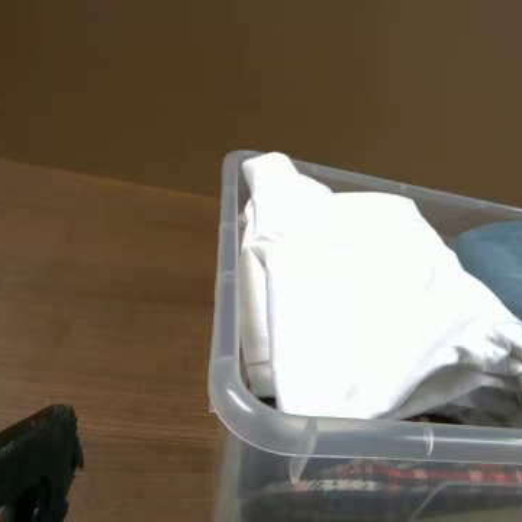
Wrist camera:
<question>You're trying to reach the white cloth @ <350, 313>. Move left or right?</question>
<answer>right</answer>
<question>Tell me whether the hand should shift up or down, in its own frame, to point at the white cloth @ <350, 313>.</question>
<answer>down</answer>
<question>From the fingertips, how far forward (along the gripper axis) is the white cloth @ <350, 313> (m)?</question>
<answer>0.127</answer>
